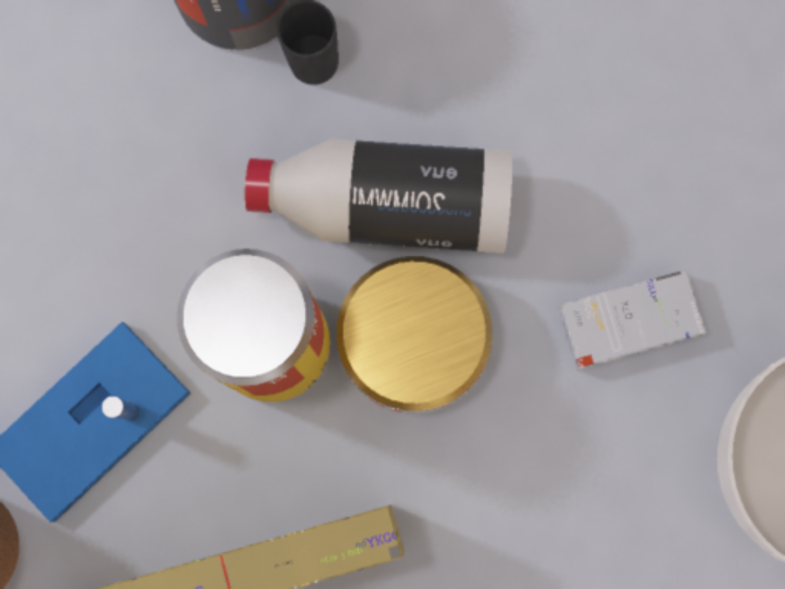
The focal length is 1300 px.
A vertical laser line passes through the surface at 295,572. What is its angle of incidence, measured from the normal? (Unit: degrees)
0°.

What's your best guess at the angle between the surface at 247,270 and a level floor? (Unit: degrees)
0°.

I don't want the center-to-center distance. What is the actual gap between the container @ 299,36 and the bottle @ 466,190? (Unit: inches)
1.6 inches.

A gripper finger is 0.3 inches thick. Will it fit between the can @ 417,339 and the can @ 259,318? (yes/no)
No.

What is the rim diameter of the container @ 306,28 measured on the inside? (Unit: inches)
1.2 inches.

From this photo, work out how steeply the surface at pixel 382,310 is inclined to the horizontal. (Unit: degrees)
0°.

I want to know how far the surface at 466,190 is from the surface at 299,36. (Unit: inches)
5.8 inches.

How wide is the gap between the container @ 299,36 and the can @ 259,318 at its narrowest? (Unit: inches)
4.7 inches.

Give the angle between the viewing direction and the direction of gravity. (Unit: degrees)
9°.

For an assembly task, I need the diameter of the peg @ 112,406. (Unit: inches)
0.4 inches.

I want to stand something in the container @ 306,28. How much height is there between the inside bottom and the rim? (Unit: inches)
1.9 inches.

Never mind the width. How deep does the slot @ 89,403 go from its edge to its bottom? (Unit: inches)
0.3 inches.

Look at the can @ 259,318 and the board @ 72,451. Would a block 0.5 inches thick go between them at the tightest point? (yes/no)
Yes.

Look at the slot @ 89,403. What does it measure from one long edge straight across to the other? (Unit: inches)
0.4 inches.

